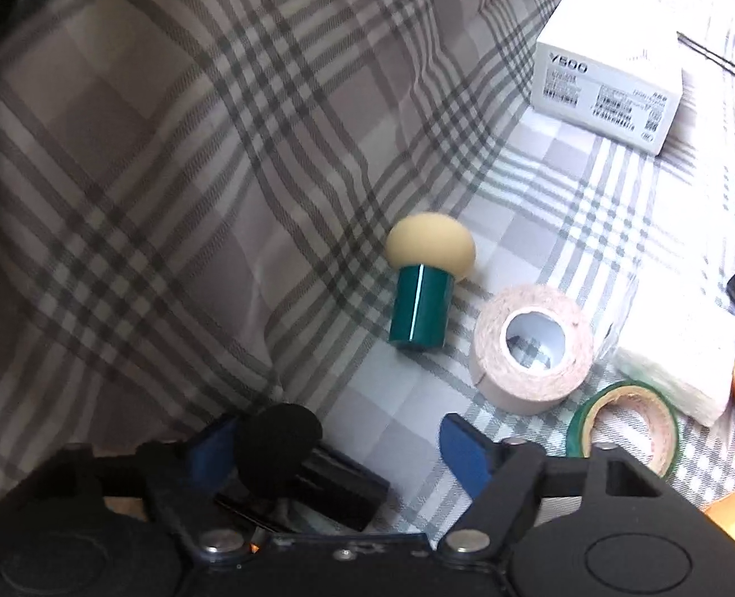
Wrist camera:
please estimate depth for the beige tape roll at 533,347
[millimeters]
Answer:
about 170 millimeters
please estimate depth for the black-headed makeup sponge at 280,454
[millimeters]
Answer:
about 125 millimeters
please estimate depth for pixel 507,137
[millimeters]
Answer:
about 229 millimeters
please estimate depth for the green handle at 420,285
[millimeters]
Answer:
about 165 millimeters
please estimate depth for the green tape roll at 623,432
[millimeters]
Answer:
about 146 millimeters
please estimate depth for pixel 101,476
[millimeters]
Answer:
about 78 millimeters
